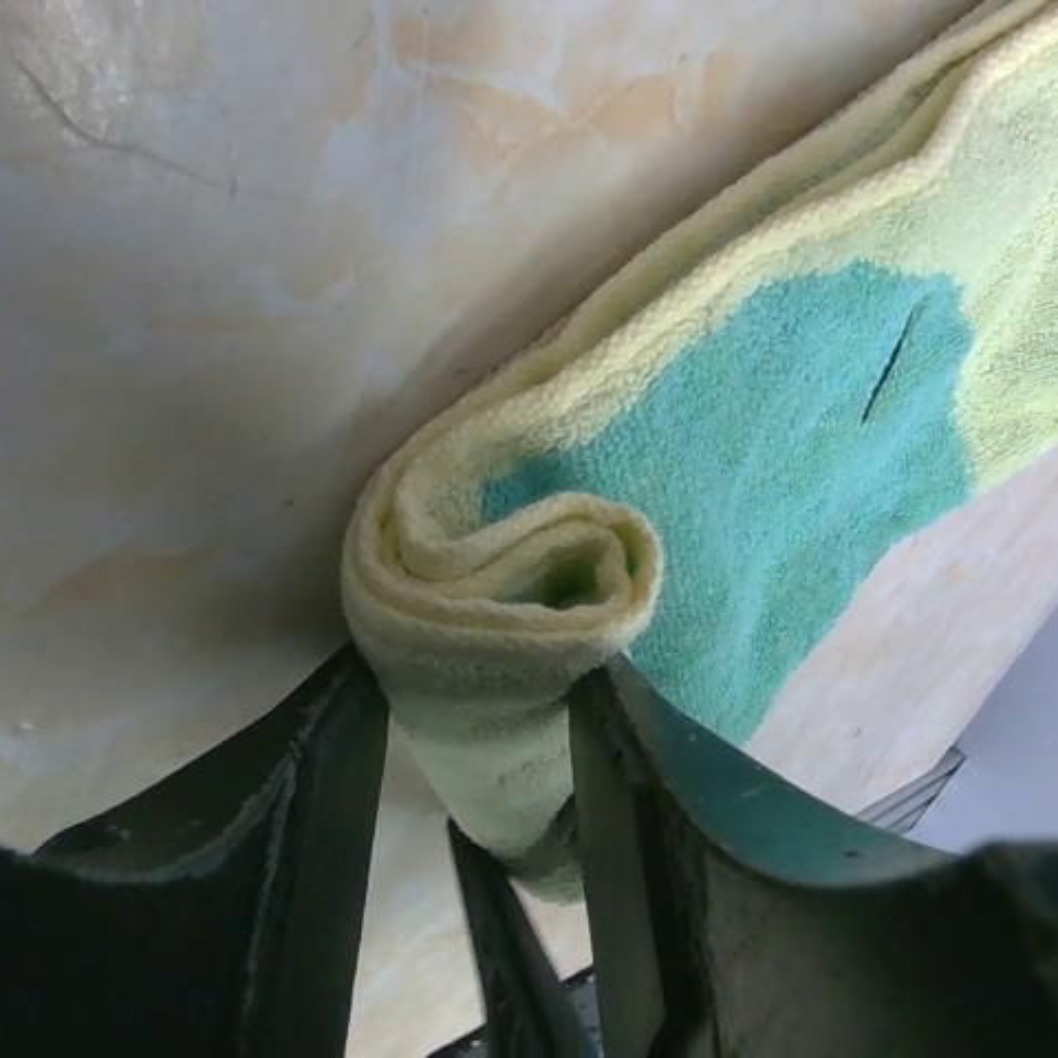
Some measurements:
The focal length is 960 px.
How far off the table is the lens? approx. 0.086 meters
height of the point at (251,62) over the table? approx. 0.000 meters
